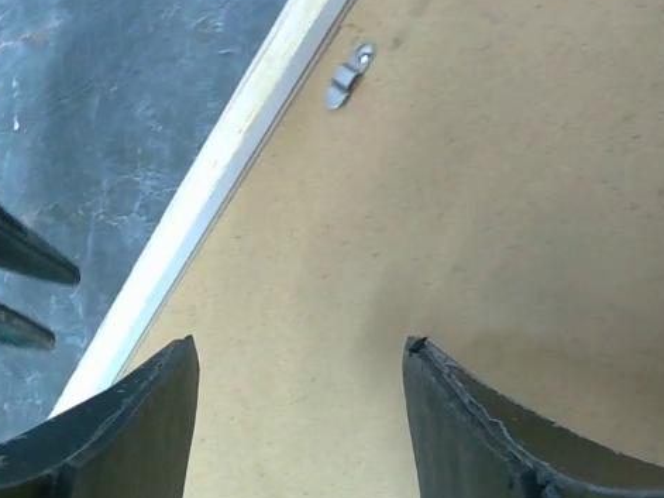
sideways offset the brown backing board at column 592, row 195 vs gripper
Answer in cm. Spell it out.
seven centimetres right
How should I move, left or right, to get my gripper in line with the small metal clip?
right
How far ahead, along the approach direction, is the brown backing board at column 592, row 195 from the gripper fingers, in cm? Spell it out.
three centimetres
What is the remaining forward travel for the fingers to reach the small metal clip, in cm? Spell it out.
nine centimetres
